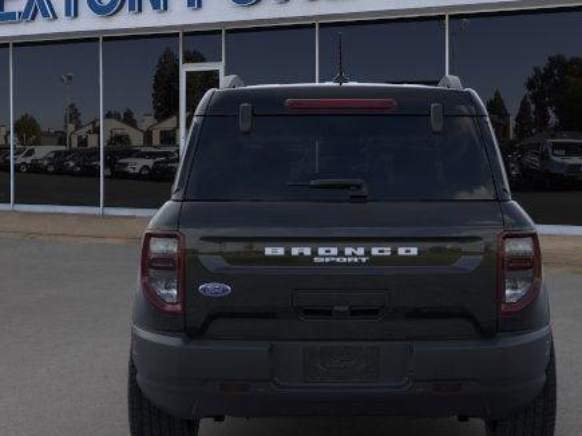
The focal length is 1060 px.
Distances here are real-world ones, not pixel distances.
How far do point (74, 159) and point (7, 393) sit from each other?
15109 mm

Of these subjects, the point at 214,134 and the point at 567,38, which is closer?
the point at 214,134

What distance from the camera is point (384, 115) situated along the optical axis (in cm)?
464

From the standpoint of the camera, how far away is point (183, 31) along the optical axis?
19610mm

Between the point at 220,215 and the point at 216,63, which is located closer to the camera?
the point at 220,215

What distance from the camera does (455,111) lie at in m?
4.65

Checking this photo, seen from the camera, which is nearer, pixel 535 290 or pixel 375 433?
pixel 535 290

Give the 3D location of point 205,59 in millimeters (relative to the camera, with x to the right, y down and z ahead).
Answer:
(-1581, -2931, 19476)

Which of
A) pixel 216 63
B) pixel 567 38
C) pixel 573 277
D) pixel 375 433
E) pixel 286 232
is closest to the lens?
pixel 286 232

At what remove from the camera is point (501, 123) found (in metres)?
16.3

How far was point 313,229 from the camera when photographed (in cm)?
427

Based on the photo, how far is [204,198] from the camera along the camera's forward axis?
4.49m

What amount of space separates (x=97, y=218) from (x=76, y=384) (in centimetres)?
1350

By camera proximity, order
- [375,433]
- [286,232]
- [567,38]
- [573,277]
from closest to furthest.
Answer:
[286,232], [375,433], [573,277], [567,38]

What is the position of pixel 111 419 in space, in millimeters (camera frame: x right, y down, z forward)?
(-956, 1075, 5761)

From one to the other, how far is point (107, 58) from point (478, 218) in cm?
1714

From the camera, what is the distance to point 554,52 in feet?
52.3

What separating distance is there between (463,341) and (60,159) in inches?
703

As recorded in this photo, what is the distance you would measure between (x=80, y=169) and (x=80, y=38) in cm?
259

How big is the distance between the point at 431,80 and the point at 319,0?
7.55ft

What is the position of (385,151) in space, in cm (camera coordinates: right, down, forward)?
(41, -29, 457)

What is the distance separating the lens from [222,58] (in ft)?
63.1

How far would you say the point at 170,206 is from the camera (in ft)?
14.9
